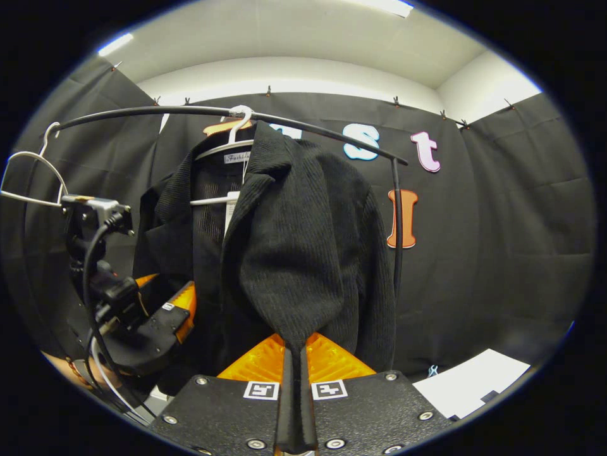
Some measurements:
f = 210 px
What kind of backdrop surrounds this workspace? Black curtains with colourful letters
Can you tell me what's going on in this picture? A gripper with orange fingers is pinching a dark ribbed jacket on a hanger, with a second gripper to the left and black curtains behind.
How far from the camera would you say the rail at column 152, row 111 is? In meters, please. 0.231 m
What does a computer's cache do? It keeps frequently used data close at hand so it can be fetched faster.
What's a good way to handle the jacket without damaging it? Grip the fabric gently, without yanking.
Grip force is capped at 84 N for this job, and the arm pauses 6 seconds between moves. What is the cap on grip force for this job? The grip force is capped at 84 N.
